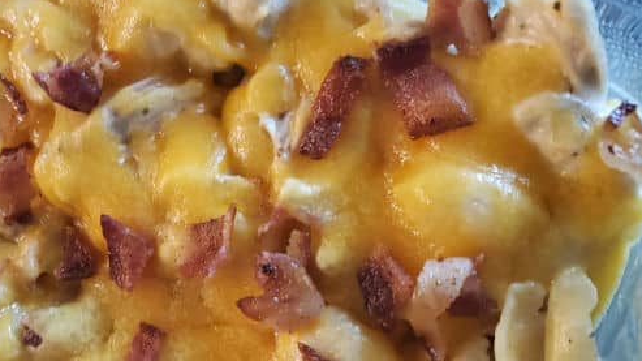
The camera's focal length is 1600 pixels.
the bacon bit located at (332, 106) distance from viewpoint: 14.2in
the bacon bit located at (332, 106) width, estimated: 0.3in
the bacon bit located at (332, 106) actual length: 1.0in
